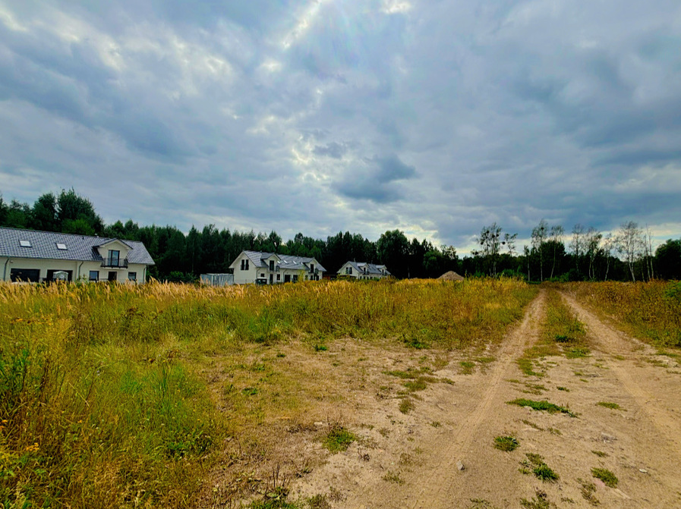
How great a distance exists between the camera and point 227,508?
2.29 meters

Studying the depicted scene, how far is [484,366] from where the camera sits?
610cm

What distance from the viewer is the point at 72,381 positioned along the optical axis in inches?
128

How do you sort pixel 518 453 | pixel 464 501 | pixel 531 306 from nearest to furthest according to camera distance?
1. pixel 464 501
2. pixel 518 453
3. pixel 531 306

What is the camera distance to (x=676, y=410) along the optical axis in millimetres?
3957

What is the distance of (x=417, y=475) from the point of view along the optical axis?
106 inches

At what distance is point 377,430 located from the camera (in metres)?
3.46

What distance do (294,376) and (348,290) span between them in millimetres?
7200

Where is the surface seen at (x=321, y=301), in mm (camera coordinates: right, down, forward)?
(-642, 1735, 10492)

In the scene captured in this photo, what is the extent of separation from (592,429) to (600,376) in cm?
266

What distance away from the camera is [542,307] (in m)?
15.9

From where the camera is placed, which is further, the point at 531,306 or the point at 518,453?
the point at 531,306

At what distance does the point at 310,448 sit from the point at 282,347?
13.9 ft

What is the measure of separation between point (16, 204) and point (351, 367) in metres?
91.7

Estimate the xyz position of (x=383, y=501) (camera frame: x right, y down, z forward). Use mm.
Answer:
(369, 2072, 2393)

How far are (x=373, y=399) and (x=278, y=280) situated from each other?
165ft

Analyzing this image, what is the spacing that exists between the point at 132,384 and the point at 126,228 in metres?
82.8

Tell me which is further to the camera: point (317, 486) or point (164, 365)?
point (164, 365)

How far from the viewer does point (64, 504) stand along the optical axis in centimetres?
203

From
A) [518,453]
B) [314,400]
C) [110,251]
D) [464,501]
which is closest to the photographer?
[464,501]

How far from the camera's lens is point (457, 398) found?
444 centimetres

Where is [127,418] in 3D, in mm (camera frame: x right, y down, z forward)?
(-2207, 1727, 3124)

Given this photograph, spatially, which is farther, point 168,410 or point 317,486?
point 168,410
